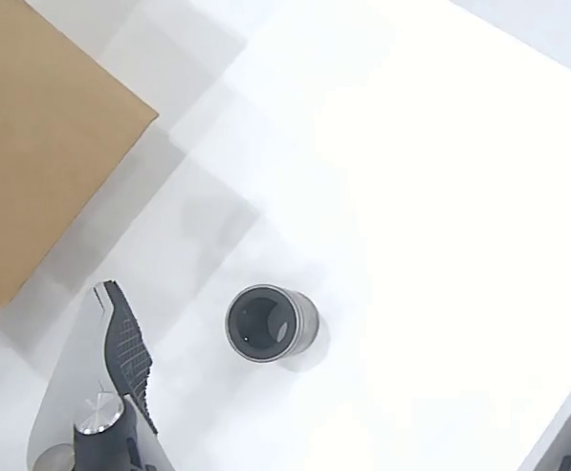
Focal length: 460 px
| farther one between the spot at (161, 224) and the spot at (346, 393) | spot at (161, 224) |
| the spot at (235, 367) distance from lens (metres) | 0.38 |
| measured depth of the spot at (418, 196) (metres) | 0.36 |
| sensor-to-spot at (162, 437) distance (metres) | 0.39 |
